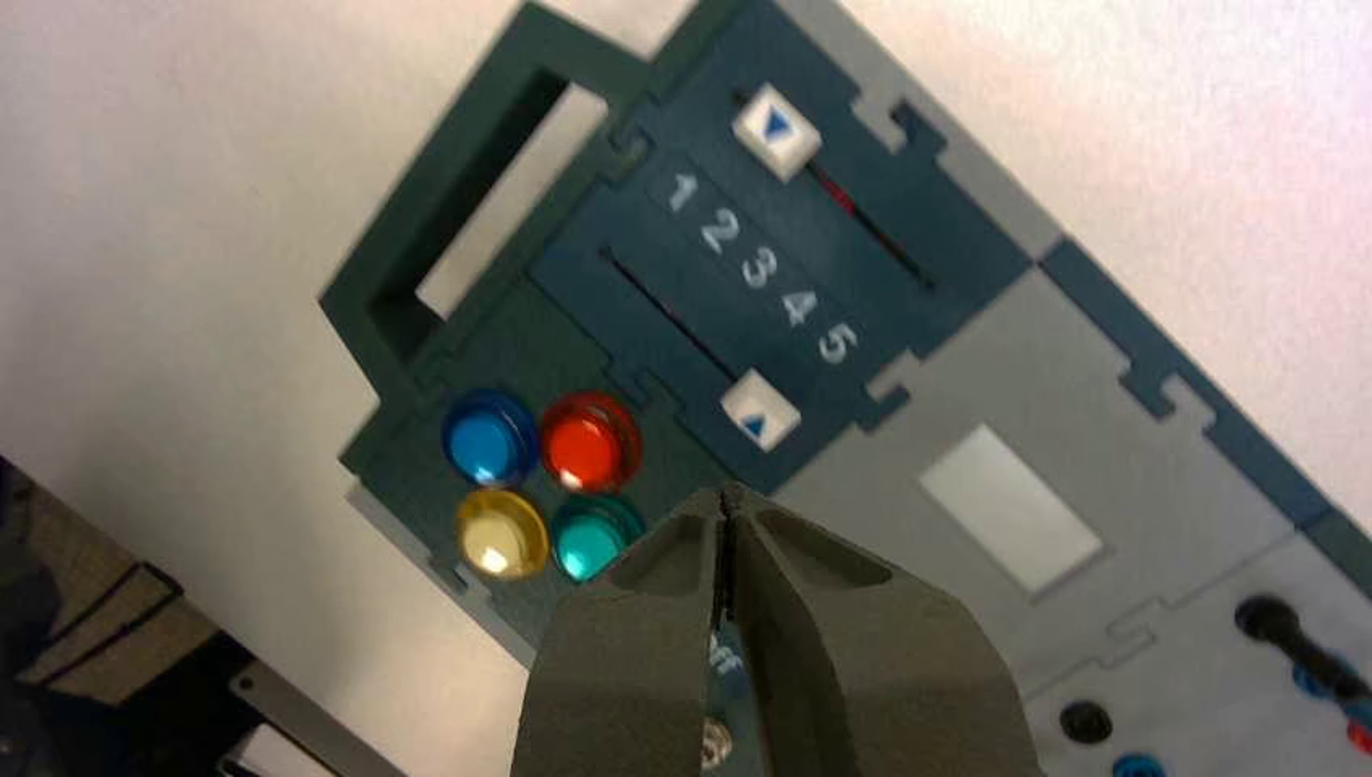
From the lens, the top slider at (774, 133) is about 165 mm away.
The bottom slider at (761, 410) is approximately 20 mm in width.
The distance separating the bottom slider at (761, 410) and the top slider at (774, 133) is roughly 71 mm.
